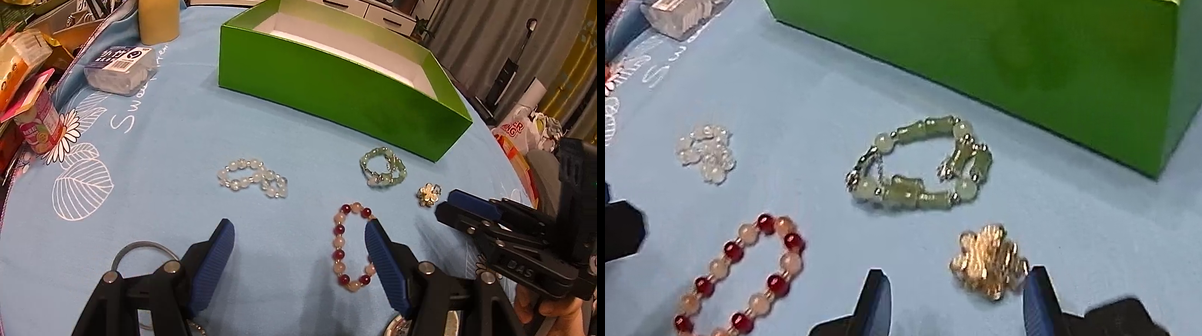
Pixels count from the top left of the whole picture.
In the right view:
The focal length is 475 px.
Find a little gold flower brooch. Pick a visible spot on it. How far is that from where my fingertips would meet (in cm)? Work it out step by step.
Where the fingertips would meet: at (964, 292), depth ≈ 12.9 cm
Little gold flower brooch: at (989, 262), depth ≈ 14.1 cm
Forward = object depth - fingertip depth = 14.1 - 12.9 = 1.2 cm
Right of the fingertips ≈ 0.8 cm
Down from the fingertips ≈ -0.6 cm
Distance = √(forward² + right² + down²) = √(1.2² + 0.8² + (-0.6)²) = 1.6 cm
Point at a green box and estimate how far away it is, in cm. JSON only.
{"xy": [1014, 46], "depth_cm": 16.1}
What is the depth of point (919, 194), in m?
0.173
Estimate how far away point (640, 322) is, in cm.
16.5
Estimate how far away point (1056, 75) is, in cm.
15.8
